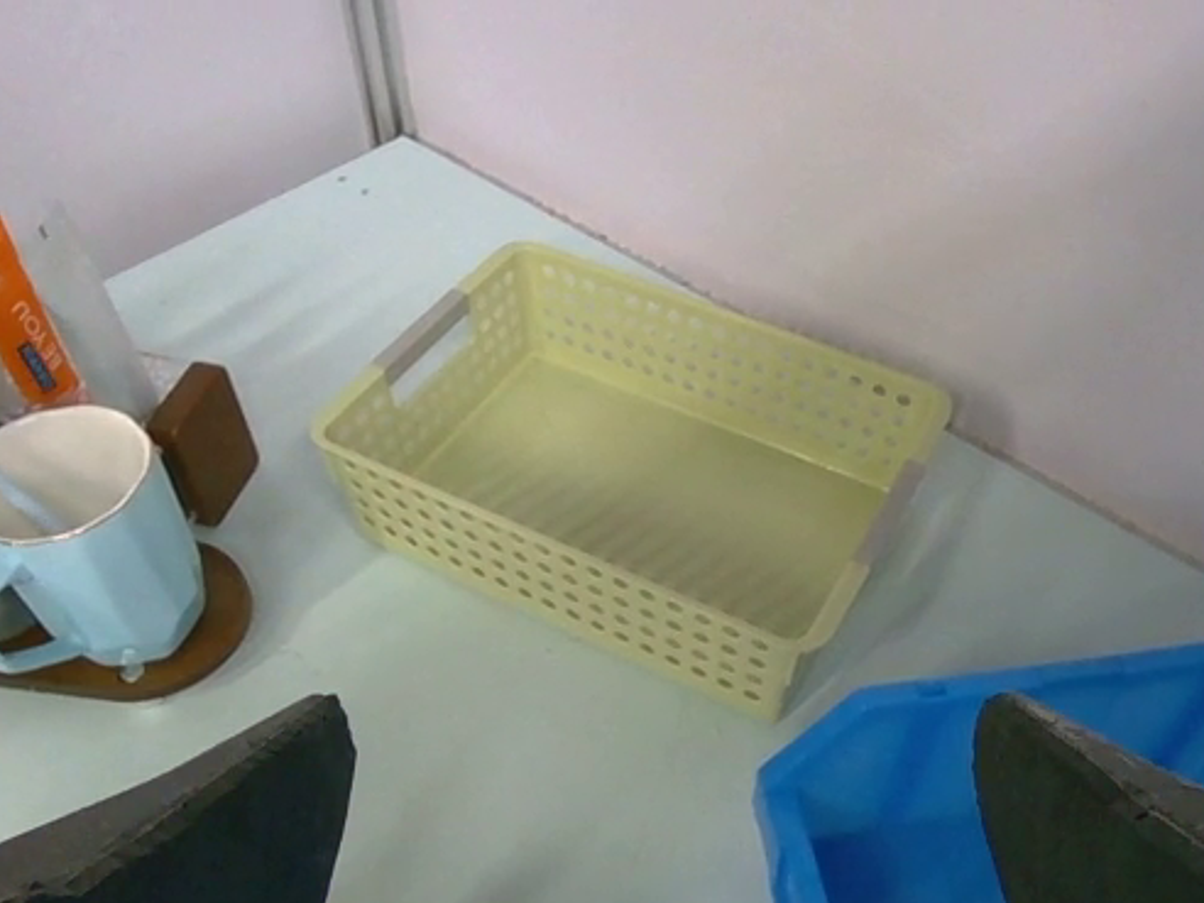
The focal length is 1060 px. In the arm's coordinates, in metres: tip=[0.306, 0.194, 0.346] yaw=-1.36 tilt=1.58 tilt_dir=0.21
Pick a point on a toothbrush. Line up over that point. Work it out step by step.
Toothbrush: pixel (3, 483)
Going straight down, the gripper lands: below the image
Gap right in the image ≈ -0.279 m
Gap up in the image ≈ 0.236 m
Image right, in the arm's axes = (cos(yaw), sin(yaw)) = (cos(-1.36), sin(-1.36)) = (0.209, -0.978)
Image up, in the arm's axes = (-sin(yaw), cos(yaw)) = (0.978, 0.209)
Move = gap right × image right + gap up × image up = -0.279 × (0.209, -0.978) + 0.236 × (0.978, 0.209) = (0.172, 0.322) m
Goal = tip + move = (0.306, 0.194) + (0.172, 0.322) = (0.478, 0.516) m
Distance to move = √(0.172² + 0.322²) = 0.365 m
Lined up before the move (within 0.02 m)? 0.365 ≥ 0.02, so no
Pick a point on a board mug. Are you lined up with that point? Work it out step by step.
Board mug: pixel (81, 551)
Going straight down, the gripper lands: below the image
Gap right in the image ≈ -0.244 m
Gap up in the image ≈ 0.212 m
Image right, in the arm's axes = (cos(yaw), sin(yaw)) = (cos(-1.36), sin(-1.36)) = (0.209, -0.978)
Image up, in the arm's axes = (-sin(yaw), cos(yaw)) = (0.978, 0.209)
Move = gap right × image right + gap up × image up = -0.244 × (0.209, -0.978) + 0.212 × (0.978, 0.209) = (0.156, 0.283) m
Goal = tip + move = (0.306, 0.194) + (0.156, 0.283) = (0.462, 0.477) m
Distance to move = √(0.156² + 0.283²) = 0.323 m
Lined up (within 0.02 m)? 0.323 ≥ 0.02, so no
